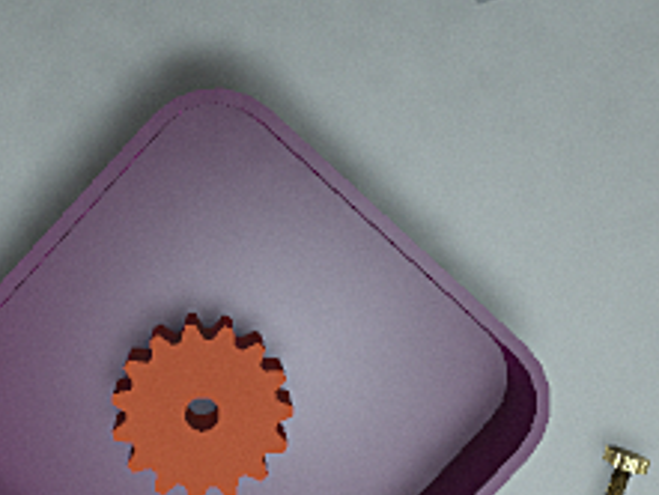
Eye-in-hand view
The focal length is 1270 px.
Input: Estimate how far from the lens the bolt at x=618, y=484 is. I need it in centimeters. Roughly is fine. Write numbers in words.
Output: forty-one centimetres
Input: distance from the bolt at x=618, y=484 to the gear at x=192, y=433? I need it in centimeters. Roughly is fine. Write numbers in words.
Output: fourteen centimetres
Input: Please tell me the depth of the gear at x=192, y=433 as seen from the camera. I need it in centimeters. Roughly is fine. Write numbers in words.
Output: thirty-eight centimetres
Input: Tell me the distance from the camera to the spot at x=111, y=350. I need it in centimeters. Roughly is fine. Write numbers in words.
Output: forty centimetres
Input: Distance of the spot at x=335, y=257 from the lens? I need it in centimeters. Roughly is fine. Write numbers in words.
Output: forty centimetres
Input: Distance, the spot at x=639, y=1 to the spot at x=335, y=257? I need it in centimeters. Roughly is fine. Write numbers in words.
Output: thirteen centimetres
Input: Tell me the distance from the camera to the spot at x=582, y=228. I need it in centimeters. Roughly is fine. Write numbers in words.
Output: forty-one centimetres
